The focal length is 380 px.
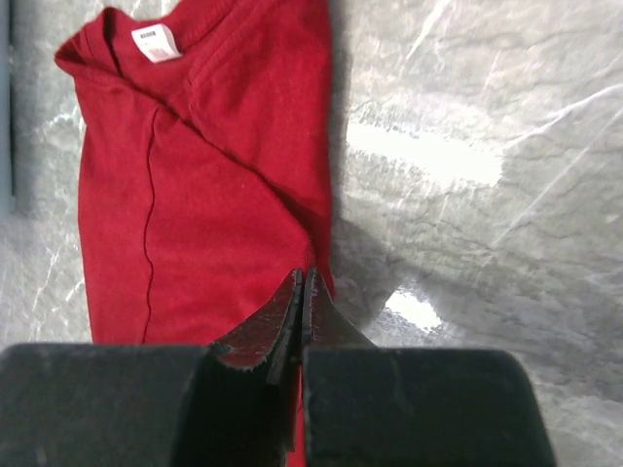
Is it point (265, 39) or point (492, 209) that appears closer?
point (492, 209)

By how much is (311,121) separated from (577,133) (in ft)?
0.34

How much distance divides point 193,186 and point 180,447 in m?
0.21

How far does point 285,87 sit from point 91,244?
0.22 meters

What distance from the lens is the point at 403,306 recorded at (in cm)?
17.0

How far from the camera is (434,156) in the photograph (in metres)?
0.15

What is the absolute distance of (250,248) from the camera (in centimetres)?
20.5

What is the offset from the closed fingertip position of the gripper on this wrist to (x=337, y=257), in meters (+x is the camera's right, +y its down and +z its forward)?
(0.014, -0.006, 0.039)

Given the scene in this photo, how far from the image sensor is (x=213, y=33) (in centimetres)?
19.8

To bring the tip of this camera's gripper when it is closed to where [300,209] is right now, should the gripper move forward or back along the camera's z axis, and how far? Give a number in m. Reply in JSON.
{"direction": "forward", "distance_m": 0.038}

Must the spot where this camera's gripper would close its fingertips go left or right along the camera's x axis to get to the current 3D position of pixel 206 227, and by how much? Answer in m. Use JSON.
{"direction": "left", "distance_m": 0.060}

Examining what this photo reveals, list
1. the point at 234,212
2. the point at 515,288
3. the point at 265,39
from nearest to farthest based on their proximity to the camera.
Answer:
1. the point at 515,288
2. the point at 265,39
3. the point at 234,212

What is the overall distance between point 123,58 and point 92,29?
0.04 metres

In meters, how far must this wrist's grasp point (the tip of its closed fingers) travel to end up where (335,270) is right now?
0.04

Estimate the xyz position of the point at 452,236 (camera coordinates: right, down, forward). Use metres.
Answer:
(0.054, 0.002, 0.154)

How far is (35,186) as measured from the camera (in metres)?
0.40

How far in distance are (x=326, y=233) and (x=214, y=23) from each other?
0.14m

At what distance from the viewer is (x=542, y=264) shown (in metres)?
0.14

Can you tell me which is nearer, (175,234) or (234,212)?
(234,212)

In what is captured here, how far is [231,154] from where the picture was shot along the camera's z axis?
0.21 metres

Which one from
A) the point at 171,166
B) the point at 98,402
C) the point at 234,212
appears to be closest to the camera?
the point at 98,402

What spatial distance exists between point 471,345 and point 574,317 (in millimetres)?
39

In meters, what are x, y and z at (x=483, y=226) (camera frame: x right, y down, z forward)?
(0.063, -0.002, 0.147)

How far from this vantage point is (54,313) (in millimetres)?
413

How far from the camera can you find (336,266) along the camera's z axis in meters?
0.19

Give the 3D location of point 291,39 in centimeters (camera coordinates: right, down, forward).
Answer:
(-1.2, -8.7, 17.3)

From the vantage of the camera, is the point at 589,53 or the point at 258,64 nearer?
the point at 589,53
